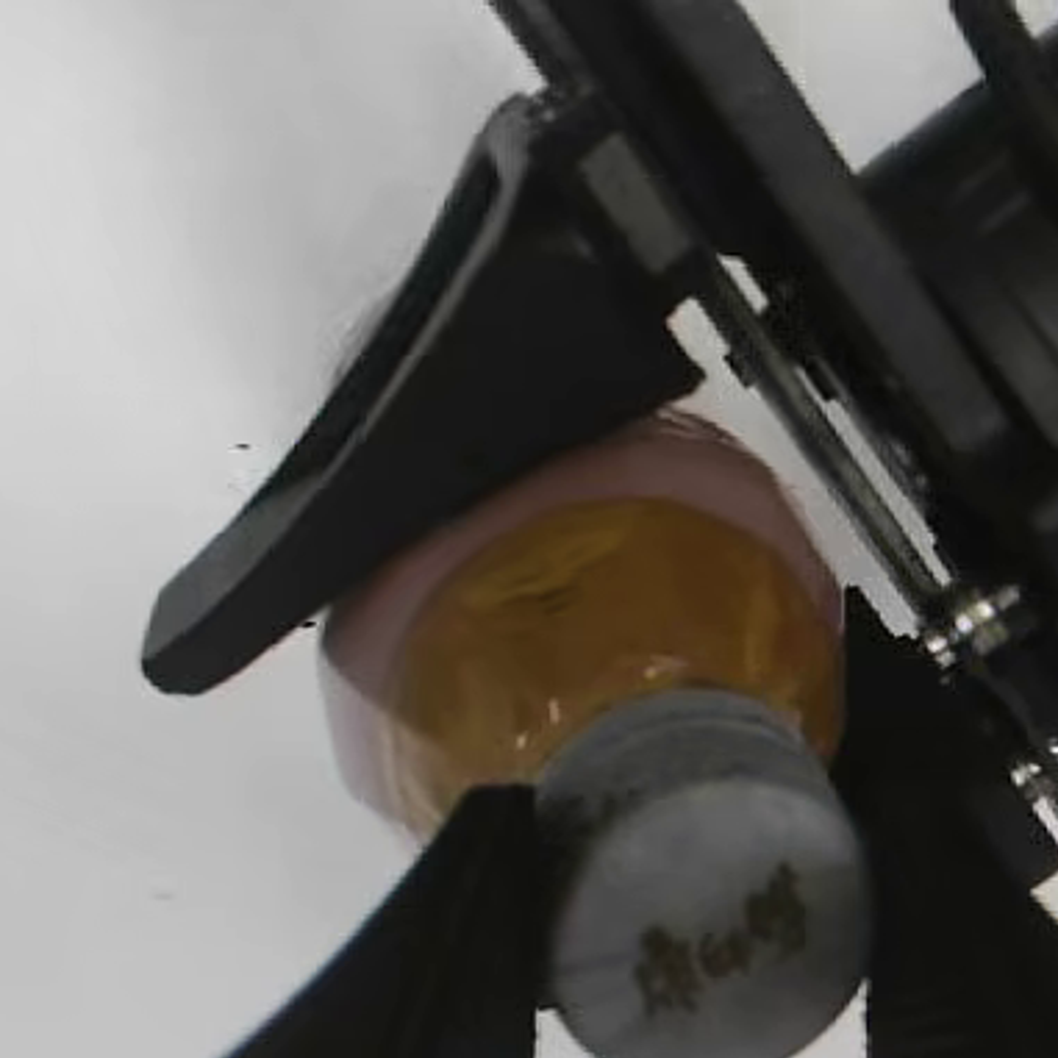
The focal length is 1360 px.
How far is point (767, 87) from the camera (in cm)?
12.2
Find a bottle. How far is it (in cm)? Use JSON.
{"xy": [615, 640], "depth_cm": 13.2}
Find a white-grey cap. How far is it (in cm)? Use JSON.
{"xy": [712, 914], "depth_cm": 10.6}
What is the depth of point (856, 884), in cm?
10.9
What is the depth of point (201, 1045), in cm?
34.3
